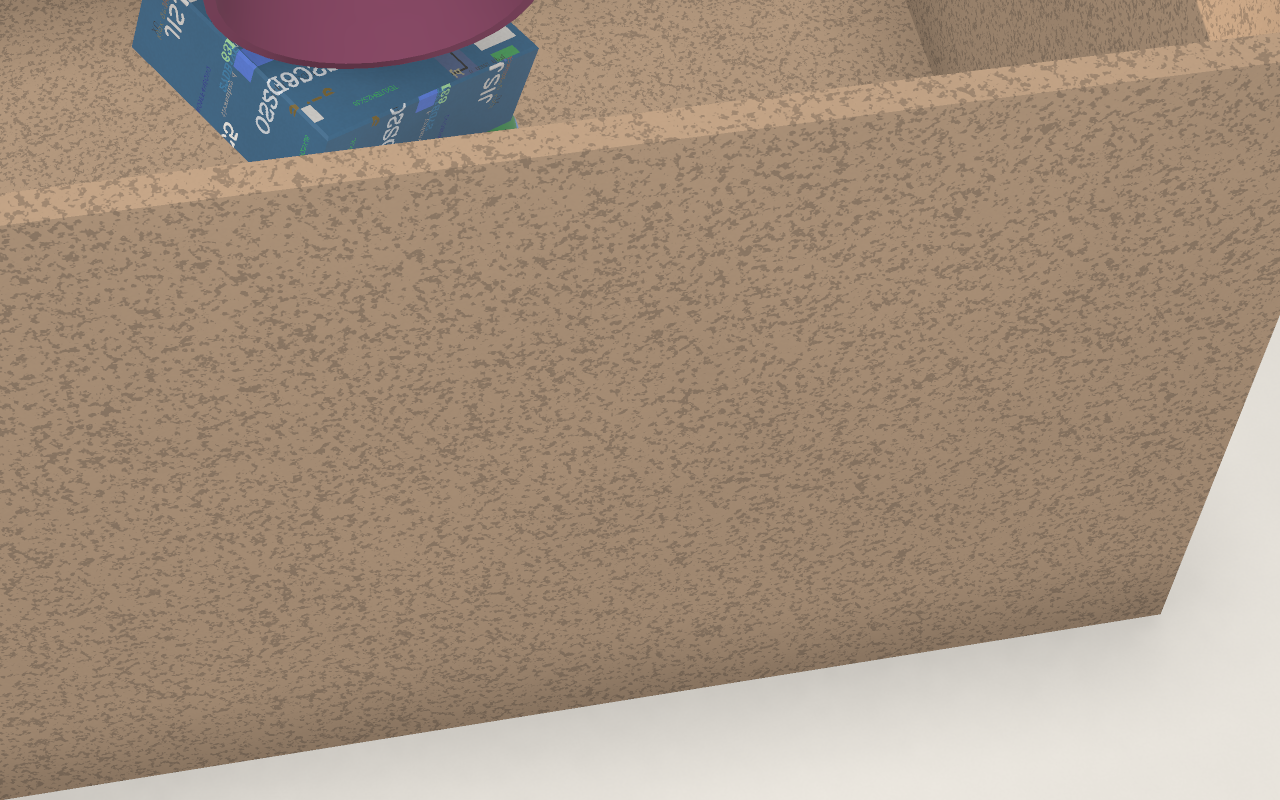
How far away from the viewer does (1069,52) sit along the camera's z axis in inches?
24.36

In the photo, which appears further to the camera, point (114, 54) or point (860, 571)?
point (114, 54)

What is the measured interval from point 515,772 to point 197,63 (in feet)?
0.693

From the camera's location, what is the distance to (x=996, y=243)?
1.587ft

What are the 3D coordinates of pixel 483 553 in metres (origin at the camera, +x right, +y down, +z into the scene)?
(-0.037, 0.037, 0.542)

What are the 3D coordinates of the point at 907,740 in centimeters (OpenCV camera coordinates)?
(7.2, 9.1, 60.8)

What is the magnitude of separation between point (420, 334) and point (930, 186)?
0.110 meters

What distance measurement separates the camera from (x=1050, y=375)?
528 mm

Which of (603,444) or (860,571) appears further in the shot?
(860,571)

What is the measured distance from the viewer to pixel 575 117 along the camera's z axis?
0.738 metres

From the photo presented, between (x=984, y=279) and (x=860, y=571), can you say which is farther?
(x=860, y=571)

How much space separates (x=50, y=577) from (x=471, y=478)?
0.098 metres

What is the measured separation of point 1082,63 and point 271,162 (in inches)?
6.36

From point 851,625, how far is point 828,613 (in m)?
0.011

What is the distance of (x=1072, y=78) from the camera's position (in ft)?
1.477

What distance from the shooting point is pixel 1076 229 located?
48.5cm

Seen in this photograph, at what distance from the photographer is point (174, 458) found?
48.9cm

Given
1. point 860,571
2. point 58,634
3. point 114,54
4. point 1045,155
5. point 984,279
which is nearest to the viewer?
point 1045,155

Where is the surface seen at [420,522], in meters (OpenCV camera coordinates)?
(-0.051, 0.028, 0.526)

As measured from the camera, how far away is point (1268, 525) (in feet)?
2.141

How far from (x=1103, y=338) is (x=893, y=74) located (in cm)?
25.2

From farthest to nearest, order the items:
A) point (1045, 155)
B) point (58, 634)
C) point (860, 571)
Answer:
point (860, 571) → point (58, 634) → point (1045, 155)

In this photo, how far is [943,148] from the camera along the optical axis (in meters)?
0.455
